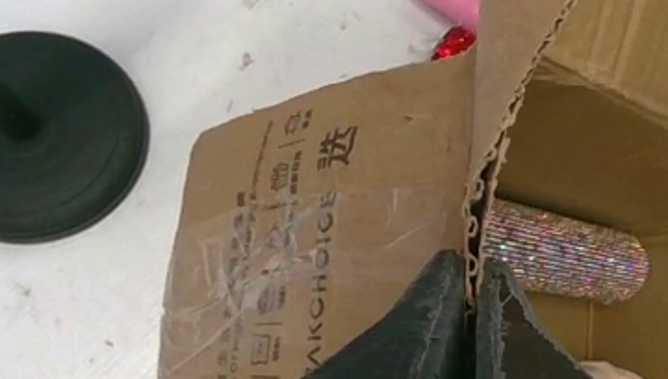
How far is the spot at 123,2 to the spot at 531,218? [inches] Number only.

10.2

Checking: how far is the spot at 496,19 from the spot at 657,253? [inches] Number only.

10.9

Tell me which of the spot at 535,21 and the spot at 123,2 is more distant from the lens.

spot at 123,2

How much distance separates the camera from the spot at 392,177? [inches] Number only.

6.9

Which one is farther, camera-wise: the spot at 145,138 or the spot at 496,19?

spot at 145,138

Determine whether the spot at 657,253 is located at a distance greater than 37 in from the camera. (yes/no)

no

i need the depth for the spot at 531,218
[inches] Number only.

14.1

